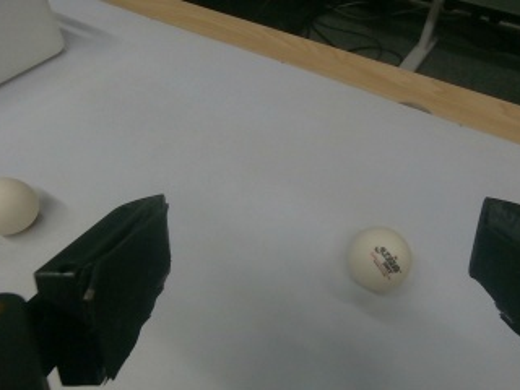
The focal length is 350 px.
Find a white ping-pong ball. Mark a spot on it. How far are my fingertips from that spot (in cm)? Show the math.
Where the fingertips would meet: at (311, 215), depth ≈ 11.2 cm
White ping-pong ball: at (4, 205), depth ≈ 22.9 cm
Ahead = object depth - fingertip depth = 22.9 - 11.2 = 11.7 cm
Right of the fingertips ≈ -19.1 cm
Down from the fingertips ≈ 0.1 cm
Total distance = √(ahead² + right² + down²) = √(11.7² + (-19.1)² + 0.1²) = 22.4 cm
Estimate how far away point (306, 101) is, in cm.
36.2
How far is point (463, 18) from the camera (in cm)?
188.4
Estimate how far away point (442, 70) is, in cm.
156.2
